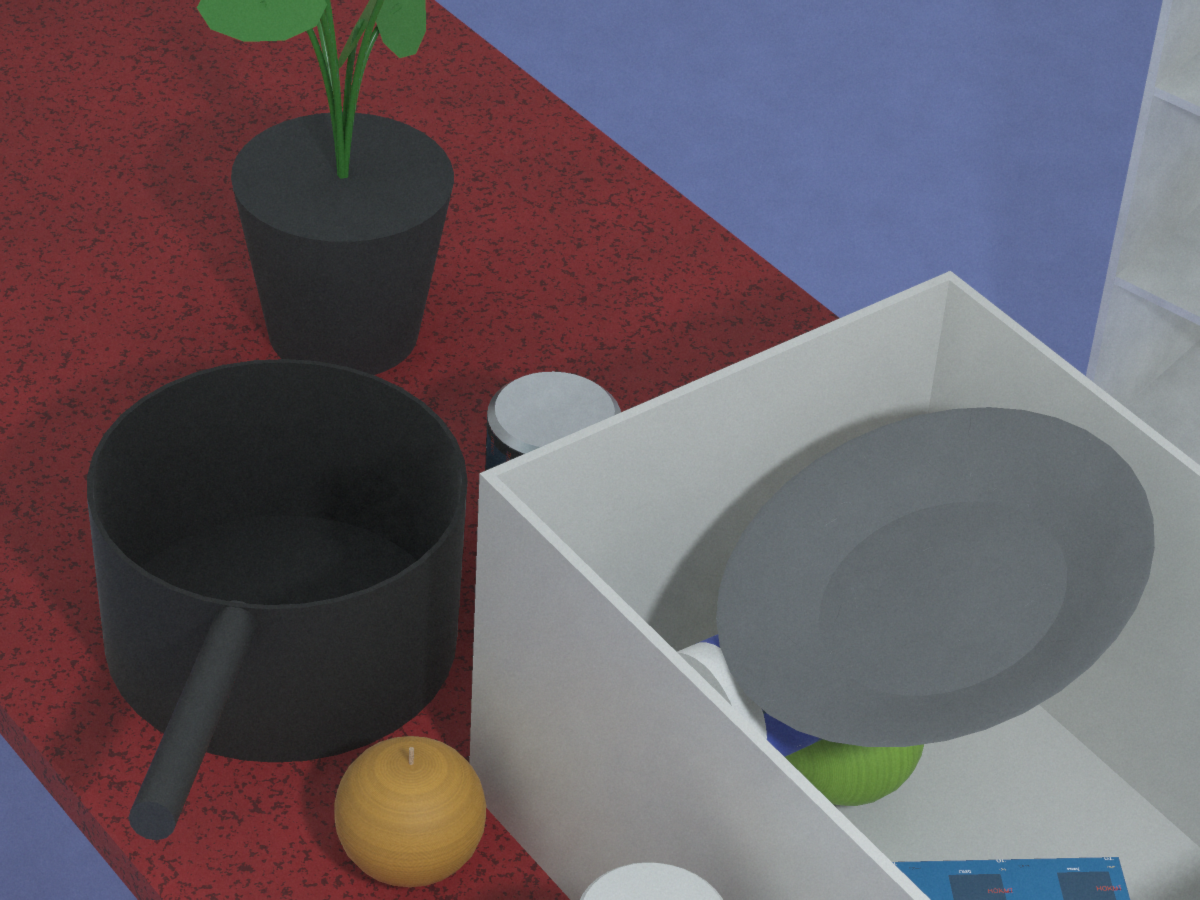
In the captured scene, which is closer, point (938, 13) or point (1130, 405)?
point (1130, 405)

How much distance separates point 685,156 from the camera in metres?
3.559

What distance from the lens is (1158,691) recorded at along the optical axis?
154.2 cm

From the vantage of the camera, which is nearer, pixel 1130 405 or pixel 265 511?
pixel 265 511

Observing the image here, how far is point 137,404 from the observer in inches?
63.52

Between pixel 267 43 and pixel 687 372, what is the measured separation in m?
0.452

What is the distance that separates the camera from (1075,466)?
1446mm

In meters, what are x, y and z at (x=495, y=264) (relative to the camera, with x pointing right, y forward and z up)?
(-0.067, 1.915, 0.119)

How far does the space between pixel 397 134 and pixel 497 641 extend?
0.447 meters

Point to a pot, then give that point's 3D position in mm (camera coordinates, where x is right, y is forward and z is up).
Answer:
(274, 530), at (-186, 1707, -46)

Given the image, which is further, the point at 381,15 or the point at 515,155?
the point at 515,155

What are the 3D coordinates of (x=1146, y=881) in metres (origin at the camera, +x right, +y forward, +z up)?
(0.282, 1.540, -0.223)

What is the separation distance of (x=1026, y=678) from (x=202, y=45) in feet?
3.101

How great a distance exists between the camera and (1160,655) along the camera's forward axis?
152.9 centimetres

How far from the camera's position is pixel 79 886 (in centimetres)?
265.3

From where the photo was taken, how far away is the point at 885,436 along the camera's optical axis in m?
1.499

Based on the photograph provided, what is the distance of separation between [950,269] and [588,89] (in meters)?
0.535

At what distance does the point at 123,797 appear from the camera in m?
1.551
